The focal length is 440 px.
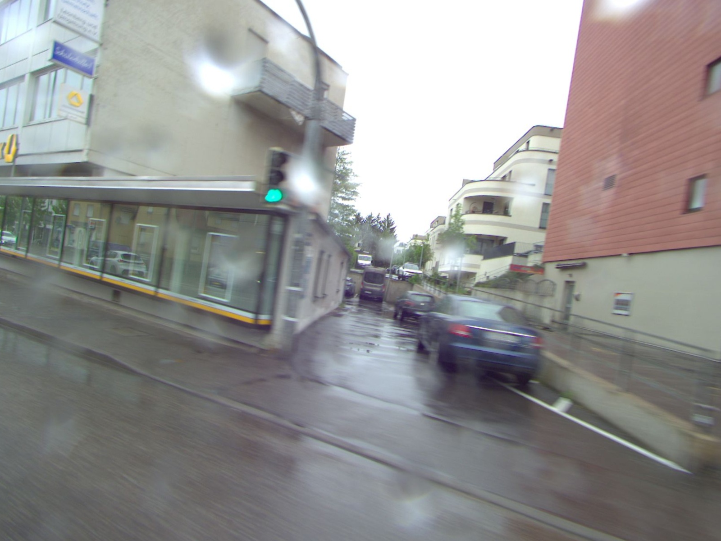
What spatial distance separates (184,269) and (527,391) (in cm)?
732

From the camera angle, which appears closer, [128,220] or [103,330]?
[103,330]

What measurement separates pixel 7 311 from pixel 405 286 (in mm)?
31196

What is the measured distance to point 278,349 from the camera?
7923 mm

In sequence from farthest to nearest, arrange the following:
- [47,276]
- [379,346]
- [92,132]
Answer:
[47,276] → [92,132] → [379,346]

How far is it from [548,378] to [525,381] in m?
0.70

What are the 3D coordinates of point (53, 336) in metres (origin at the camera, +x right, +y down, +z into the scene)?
(-4.93, 1.03, 6.96)

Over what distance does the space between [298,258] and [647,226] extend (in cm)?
1544

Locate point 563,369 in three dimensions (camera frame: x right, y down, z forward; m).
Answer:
(3.59, 1.69, 7.96)

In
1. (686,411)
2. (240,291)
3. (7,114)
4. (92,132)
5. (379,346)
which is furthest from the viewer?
(7,114)

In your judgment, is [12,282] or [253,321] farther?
[12,282]

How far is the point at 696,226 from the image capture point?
14.6 m

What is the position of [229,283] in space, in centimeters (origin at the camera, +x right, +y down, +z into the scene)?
(-256, 26, 857)

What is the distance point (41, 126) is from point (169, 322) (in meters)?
9.35

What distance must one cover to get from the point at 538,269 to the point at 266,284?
846 inches

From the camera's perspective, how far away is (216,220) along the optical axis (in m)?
10.2

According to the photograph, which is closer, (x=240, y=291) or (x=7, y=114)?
(x=240, y=291)

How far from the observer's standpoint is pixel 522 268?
87.8 feet

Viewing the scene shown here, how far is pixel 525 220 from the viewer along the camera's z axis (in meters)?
41.4

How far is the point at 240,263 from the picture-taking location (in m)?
9.67

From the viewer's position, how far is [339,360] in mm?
7986

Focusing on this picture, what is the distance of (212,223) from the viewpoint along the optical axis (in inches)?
399

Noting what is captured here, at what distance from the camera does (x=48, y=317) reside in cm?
883
